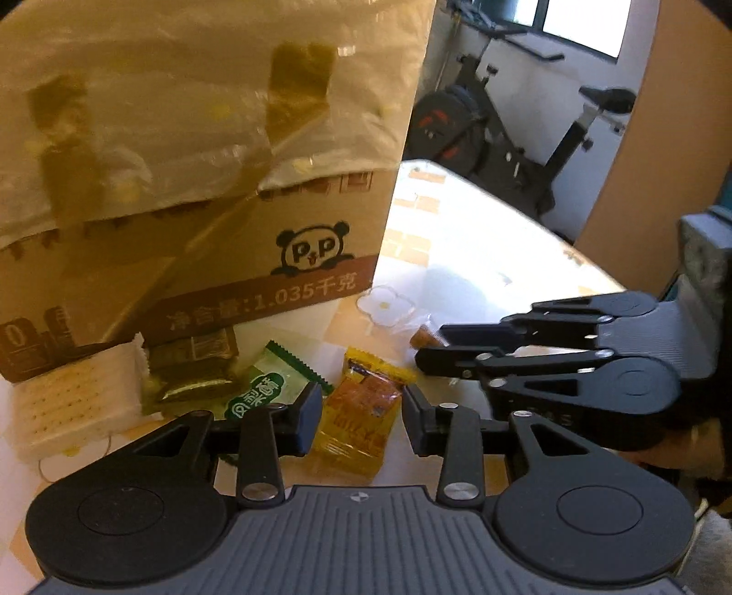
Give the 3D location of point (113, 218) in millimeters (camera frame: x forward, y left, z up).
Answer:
(116, 107, 40)

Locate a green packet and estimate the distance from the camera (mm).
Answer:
[270, 389], 163 mm

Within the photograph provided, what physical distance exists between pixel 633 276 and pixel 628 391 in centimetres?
91.2

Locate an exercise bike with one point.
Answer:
(513, 137)

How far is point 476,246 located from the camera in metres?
0.329

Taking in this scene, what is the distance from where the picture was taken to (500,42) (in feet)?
3.762

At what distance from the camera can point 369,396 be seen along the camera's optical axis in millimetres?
163

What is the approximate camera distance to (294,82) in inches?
4.84

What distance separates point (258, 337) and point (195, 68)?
154 mm

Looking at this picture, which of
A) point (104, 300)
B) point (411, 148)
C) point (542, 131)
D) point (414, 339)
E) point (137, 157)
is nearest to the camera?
point (137, 157)

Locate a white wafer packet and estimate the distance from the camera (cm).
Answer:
(73, 408), 12.2 cm

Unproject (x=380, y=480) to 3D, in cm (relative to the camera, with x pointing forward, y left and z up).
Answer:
(15.1, -1.0, -8.2)

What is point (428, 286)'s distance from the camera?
26.7cm

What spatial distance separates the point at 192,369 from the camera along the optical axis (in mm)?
168

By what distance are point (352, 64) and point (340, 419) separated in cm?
16.6

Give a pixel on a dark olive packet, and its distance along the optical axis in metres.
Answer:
[195,366], 0.171 metres

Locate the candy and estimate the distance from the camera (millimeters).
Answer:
(423, 337), 209 millimeters

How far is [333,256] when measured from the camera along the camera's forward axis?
0.679ft

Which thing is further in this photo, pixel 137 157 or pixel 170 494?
pixel 137 157

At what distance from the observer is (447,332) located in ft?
0.682

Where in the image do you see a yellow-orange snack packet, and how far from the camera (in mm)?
(357,412), 158 mm

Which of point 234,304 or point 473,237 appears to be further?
point 473,237

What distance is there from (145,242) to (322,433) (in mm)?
122
